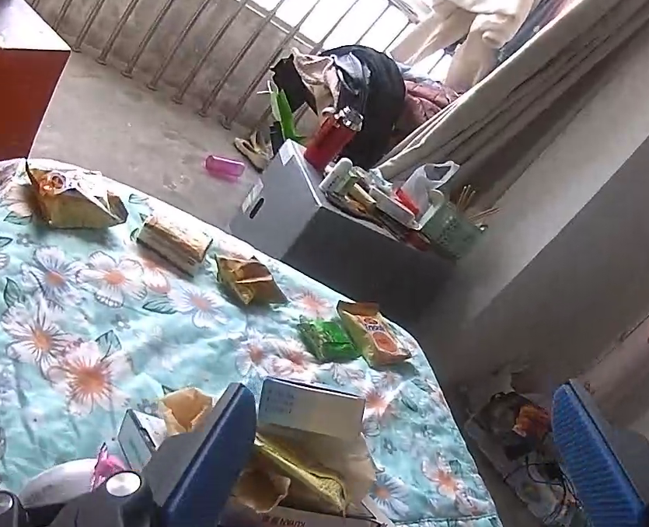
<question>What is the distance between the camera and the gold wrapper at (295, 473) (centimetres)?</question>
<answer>25.7 centimetres</answer>
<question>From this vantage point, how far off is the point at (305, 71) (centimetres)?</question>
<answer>172.9 centimetres</answer>
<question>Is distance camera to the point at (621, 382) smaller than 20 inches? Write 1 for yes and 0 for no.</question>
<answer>0</answer>
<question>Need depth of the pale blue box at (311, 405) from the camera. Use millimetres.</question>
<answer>309 millimetres</answer>
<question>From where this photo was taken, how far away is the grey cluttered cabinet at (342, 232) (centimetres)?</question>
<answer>122.0 centimetres</answer>
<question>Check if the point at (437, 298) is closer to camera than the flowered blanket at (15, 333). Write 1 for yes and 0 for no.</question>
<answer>0</answer>
